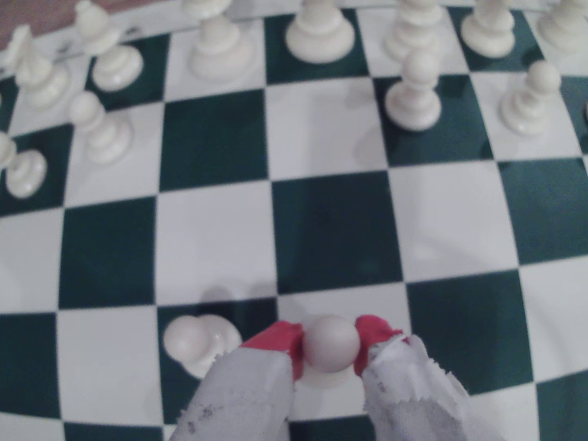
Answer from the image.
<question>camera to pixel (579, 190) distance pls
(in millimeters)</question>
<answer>The camera is 146 mm from pixel (579, 190).</answer>
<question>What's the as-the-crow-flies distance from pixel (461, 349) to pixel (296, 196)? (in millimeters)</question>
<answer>It's about 67 mm.</answer>
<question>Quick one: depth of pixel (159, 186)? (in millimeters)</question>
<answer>Approximately 159 mm.</answer>
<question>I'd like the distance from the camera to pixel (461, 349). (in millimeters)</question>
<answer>I'd say 132 mm.</answer>
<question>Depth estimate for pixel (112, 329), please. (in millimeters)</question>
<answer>About 142 mm.</answer>
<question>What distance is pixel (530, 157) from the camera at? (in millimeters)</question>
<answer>About 152 mm.</answer>
